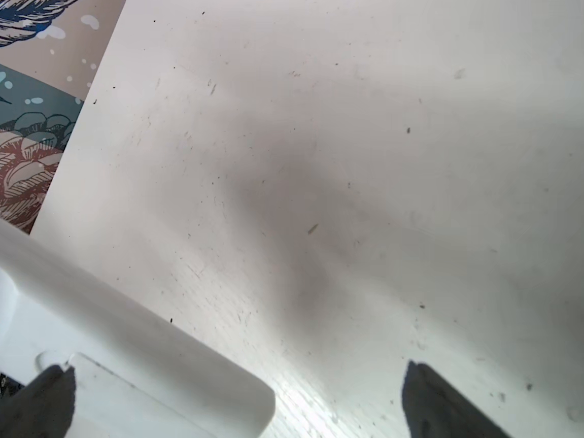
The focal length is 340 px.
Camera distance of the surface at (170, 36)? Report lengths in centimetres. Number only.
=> 34.7
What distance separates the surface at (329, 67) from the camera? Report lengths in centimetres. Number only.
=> 22.5
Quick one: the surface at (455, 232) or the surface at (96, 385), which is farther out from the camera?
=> surface at (455, 232)
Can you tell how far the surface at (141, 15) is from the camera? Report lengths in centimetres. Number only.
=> 39.8
